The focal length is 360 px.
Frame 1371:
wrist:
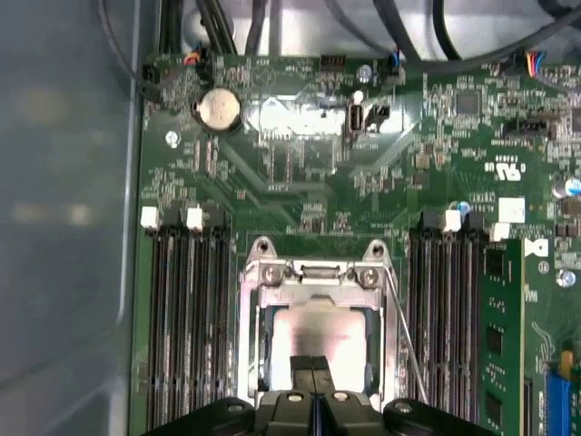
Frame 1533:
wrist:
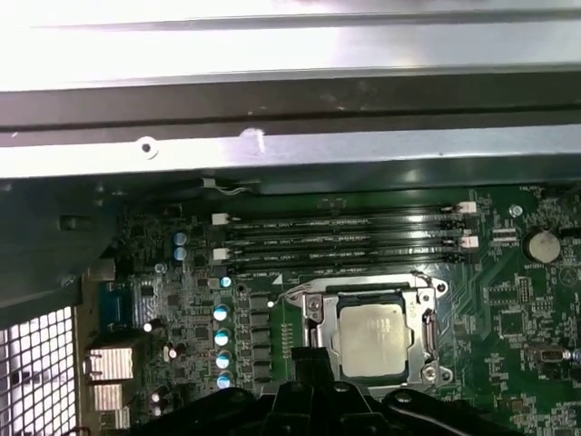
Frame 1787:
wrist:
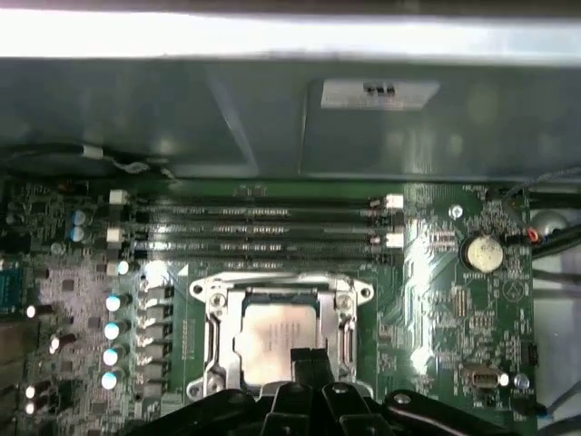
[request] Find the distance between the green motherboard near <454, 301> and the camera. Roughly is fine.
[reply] 8 in
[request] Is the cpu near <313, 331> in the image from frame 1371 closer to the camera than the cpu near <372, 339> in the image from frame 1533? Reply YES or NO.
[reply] YES
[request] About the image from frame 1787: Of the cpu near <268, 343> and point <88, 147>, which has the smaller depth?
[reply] point <88, 147>
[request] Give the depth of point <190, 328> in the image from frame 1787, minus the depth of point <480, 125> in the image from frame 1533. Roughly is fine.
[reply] 5 in
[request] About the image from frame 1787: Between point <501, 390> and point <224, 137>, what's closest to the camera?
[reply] point <224, 137>
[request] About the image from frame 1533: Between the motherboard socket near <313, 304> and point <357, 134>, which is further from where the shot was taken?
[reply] the motherboard socket near <313, 304>
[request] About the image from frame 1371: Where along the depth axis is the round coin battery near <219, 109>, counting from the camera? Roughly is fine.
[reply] 7 in
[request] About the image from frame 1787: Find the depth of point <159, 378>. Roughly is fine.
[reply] 8 in
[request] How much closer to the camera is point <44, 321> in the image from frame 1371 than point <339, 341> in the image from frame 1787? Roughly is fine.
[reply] 3 in
